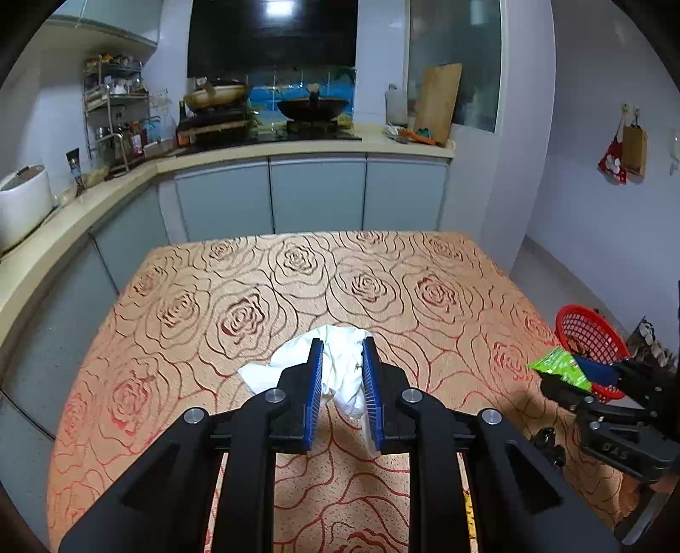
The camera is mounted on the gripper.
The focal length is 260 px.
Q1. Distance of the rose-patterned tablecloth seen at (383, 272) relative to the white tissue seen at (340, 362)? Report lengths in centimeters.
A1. Looks like 27.2 centimeters.

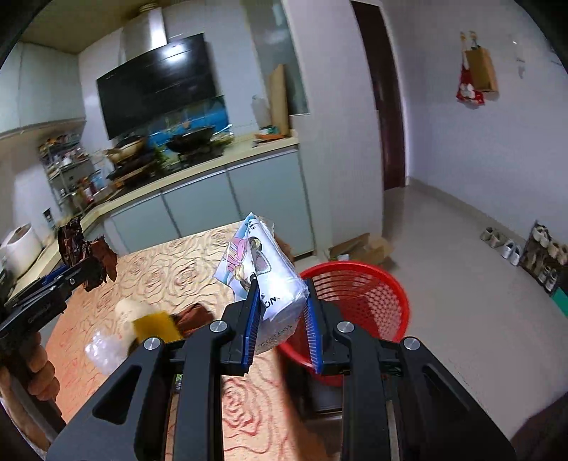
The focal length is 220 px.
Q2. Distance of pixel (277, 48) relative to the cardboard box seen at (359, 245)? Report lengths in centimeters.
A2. Looks like 114.1 centimeters.

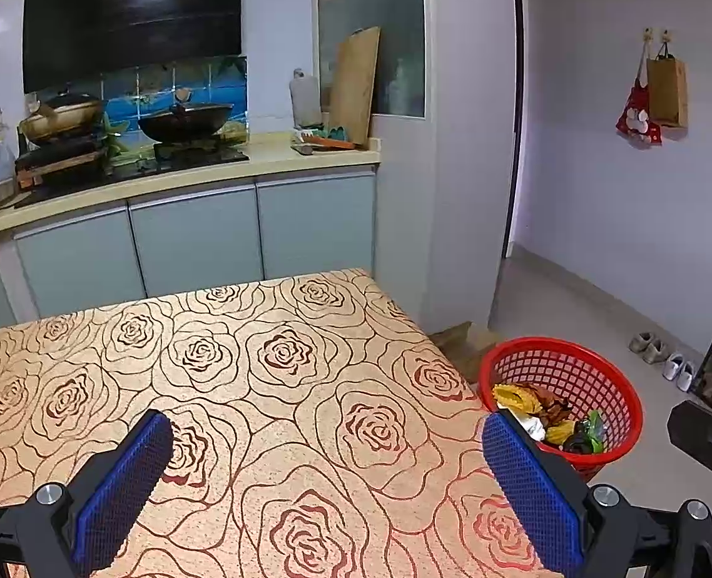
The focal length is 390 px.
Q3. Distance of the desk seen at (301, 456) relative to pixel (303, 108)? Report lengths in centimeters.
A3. Looks like 146.2 centimeters.

